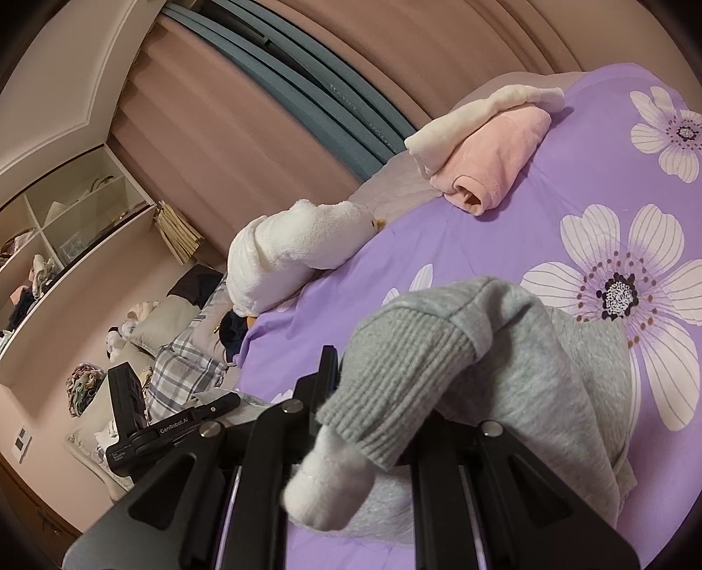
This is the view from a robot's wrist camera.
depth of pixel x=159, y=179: 1.4 m.
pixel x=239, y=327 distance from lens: 0.8 m.
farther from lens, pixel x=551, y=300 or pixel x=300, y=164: Pixel x=300, y=164.
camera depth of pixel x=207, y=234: 1.6 m.
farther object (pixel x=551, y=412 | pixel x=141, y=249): Pixel x=141, y=249.
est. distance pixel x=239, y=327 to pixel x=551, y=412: 0.9 m.
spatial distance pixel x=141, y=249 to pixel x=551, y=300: 2.1 m.
